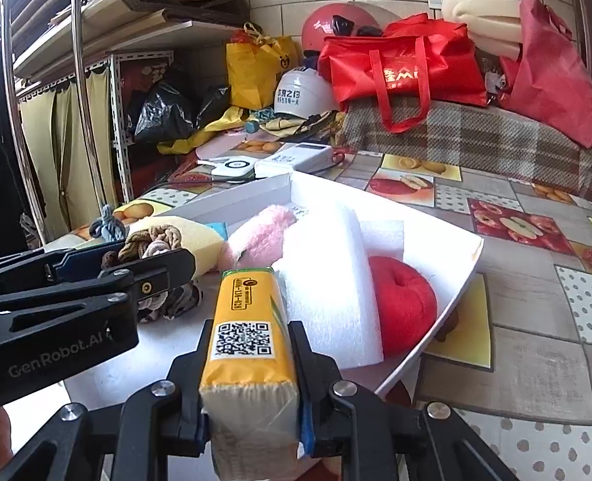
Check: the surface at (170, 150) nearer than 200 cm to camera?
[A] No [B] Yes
B
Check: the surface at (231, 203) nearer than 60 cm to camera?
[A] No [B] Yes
B
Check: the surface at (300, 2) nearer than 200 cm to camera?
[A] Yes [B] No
A
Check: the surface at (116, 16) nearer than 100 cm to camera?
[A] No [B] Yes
B
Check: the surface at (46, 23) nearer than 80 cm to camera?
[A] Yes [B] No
B
